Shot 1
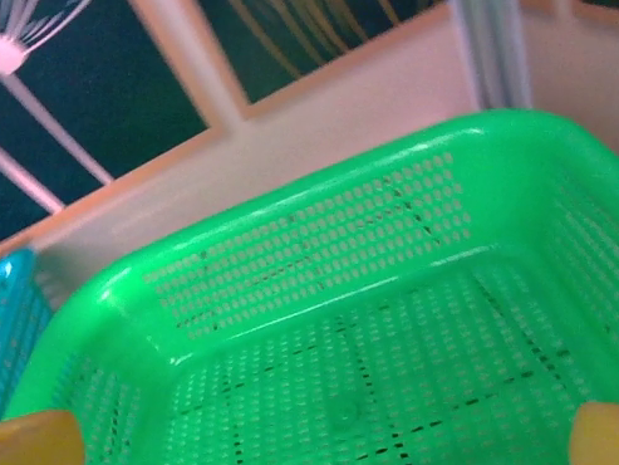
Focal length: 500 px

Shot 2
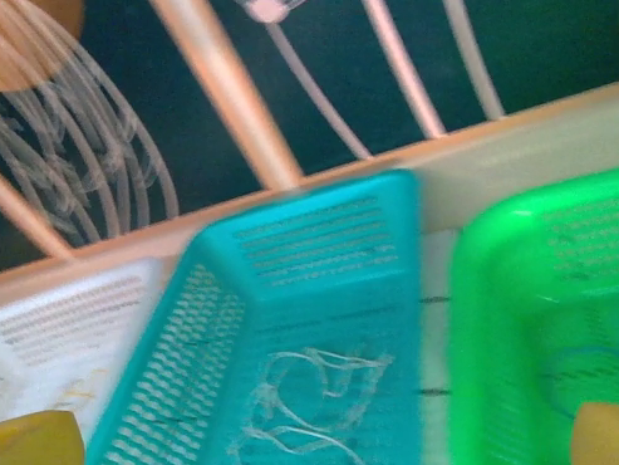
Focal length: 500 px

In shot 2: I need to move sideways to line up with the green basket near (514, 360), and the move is 14.2 cm right.
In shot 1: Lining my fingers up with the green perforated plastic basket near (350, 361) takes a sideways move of 2.4 cm right.
